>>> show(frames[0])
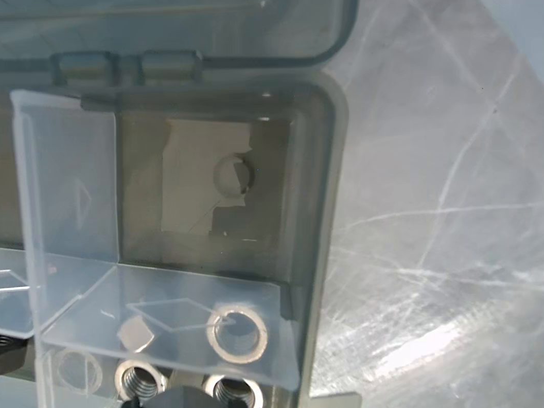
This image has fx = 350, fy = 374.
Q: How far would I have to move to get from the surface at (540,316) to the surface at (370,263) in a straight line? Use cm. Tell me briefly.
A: Close to 5.6 cm.
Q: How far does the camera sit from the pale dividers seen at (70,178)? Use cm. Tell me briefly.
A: Maybe 9.6 cm.
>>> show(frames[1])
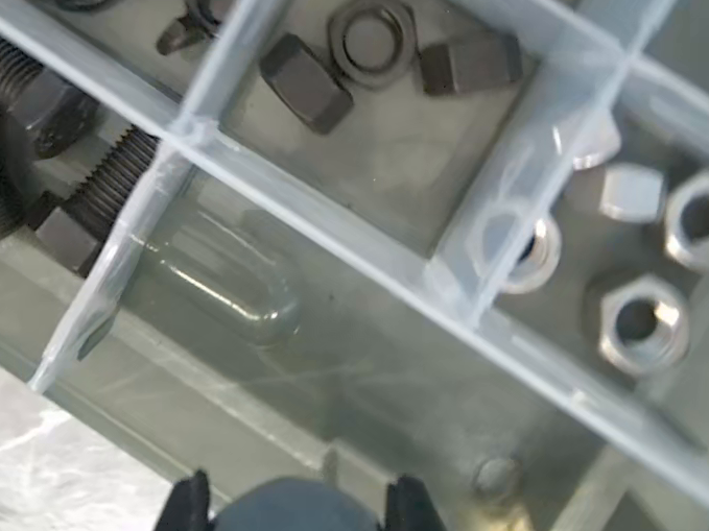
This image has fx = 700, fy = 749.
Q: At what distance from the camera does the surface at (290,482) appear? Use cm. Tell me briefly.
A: About 9.7 cm.
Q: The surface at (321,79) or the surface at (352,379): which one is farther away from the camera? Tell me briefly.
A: My answer is the surface at (352,379).
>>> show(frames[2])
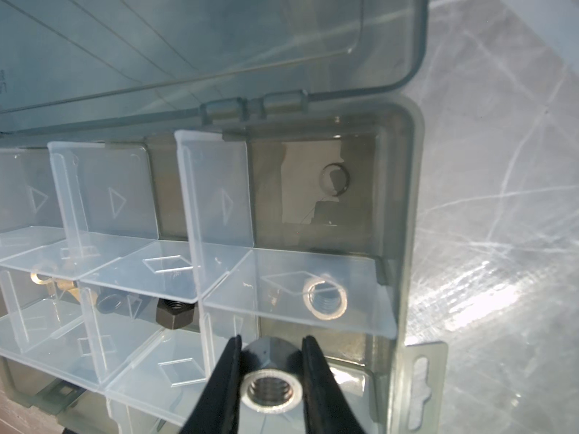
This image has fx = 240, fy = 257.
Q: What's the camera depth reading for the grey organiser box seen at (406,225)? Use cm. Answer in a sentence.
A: The camera is 7.9 cm from the grey organiser box seen at (406,225).
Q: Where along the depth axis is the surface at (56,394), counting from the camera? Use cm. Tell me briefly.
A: Around 19.1 cm.
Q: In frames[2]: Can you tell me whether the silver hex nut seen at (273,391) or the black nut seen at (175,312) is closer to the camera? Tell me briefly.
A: the silver hex nut
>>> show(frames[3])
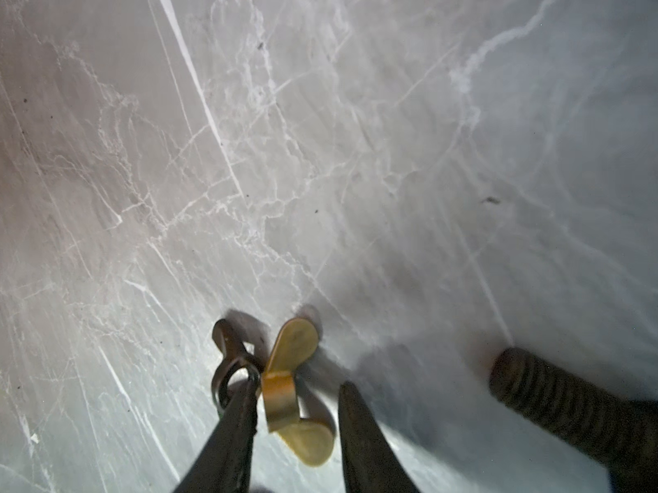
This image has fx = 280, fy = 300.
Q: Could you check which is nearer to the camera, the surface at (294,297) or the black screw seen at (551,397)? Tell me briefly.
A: The black screw seen at (551,397).
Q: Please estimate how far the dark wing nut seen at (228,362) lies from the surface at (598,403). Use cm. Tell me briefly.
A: Around 10.4 cm, point to point.
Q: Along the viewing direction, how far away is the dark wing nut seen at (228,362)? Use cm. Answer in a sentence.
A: The dark wing nut seen at (228,362) sits about 10.0 cm away.
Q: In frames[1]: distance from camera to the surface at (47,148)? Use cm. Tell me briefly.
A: Estimated at 18.0 cm.
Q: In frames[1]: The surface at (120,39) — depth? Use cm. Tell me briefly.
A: The depth is 19.0 cm.
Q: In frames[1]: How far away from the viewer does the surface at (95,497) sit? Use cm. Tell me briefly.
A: The camera is 22.3 cm from the surface at (95,497).
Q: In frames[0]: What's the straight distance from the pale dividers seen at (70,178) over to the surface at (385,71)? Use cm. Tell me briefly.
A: Roughly 10.6 cm.
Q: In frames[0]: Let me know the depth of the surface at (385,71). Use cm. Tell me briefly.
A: I'd say 12.8 cm.
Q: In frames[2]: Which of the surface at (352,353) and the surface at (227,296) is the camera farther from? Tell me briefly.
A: the surface at (352,353)
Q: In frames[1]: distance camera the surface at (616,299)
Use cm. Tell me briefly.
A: About 20.0 cm.
